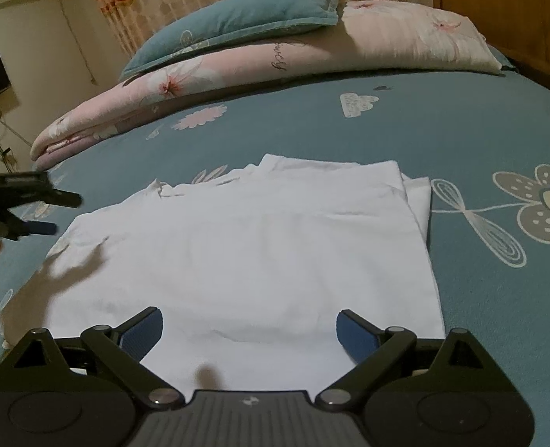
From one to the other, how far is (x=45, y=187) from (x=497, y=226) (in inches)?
16.27

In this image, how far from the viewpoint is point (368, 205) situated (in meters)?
0.234

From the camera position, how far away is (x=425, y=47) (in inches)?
21.12

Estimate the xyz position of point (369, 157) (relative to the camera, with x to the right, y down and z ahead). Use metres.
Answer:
(0.107, -0.075, 0.313)

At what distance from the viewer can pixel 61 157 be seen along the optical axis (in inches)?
38.94

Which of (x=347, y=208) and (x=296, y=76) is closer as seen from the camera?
(x=347, y=208)

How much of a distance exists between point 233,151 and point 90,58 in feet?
8.461

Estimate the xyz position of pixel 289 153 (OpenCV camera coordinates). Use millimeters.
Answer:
(20, -89, 367)

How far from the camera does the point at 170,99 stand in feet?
2.575

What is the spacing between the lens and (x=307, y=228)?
0.756 ft

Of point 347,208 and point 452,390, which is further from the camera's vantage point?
point 347,208

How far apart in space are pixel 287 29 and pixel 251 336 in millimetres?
689

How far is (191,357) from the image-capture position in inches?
6.65

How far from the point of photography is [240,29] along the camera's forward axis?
0.627m

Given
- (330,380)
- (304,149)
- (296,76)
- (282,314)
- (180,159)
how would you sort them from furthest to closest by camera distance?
(296,76), (180,159), (304,149), (282,314), (330,380)

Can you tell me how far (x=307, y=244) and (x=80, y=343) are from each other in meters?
0.166

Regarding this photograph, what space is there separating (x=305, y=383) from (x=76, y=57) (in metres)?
2.824

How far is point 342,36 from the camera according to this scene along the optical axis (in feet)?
1.918

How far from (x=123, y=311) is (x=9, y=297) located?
295mm

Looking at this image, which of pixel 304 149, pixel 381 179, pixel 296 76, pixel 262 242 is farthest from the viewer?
pixel 296 76

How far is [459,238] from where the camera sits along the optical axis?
0.192 meters

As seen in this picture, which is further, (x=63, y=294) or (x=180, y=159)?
(x=180, y=159)

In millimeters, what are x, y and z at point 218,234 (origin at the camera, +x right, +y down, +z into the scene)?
(-51, 10, 260)
